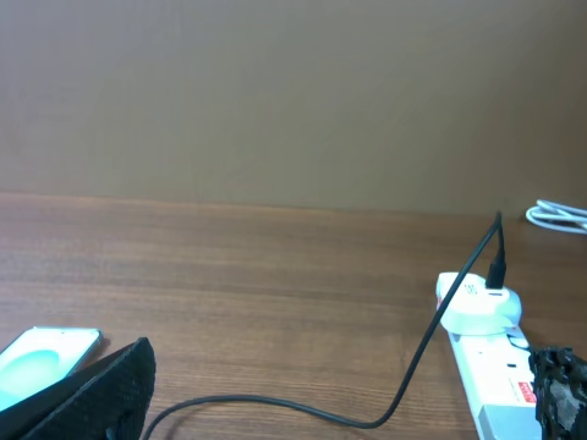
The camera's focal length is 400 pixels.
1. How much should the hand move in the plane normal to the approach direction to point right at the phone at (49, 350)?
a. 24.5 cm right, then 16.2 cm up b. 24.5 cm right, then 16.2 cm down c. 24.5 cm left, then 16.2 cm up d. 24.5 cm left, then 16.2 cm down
d
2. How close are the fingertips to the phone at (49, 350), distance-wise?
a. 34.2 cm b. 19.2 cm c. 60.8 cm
a
